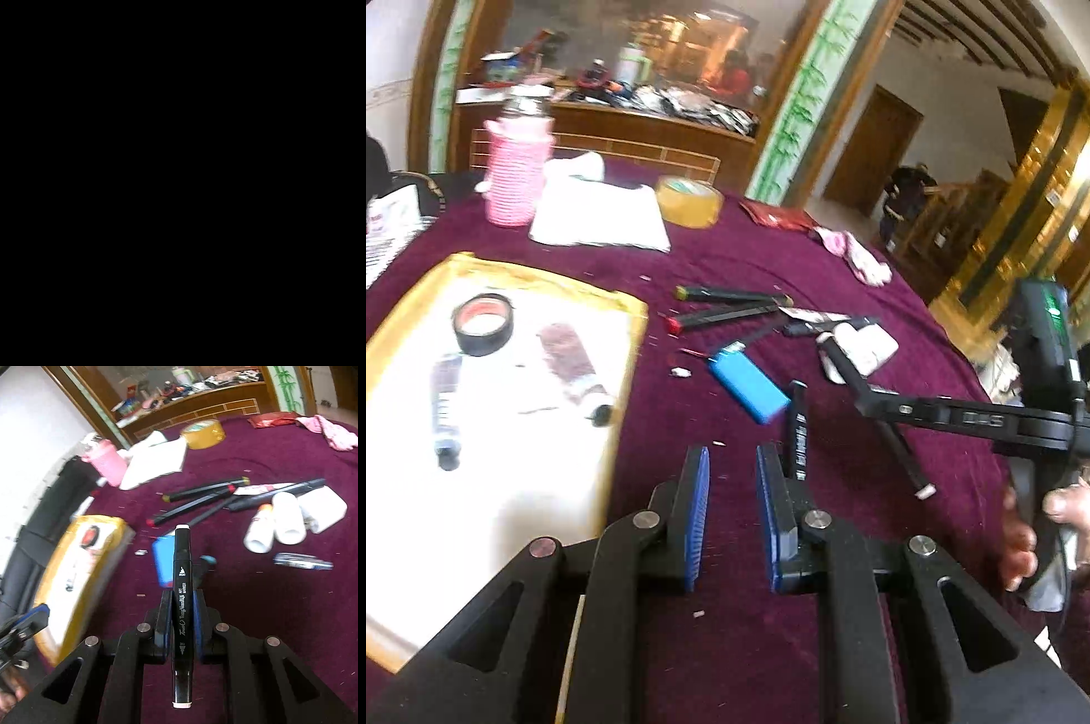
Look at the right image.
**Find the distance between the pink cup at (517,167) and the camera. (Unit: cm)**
29.7 cm

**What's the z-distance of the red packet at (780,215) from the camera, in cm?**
65.5 cm

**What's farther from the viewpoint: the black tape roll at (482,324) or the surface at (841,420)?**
the surface at (841,420)

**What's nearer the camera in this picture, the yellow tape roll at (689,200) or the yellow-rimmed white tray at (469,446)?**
the yellow-rimmed white tray

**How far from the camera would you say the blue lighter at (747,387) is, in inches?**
11.1 in

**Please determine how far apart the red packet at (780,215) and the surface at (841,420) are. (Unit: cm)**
49.3 cm

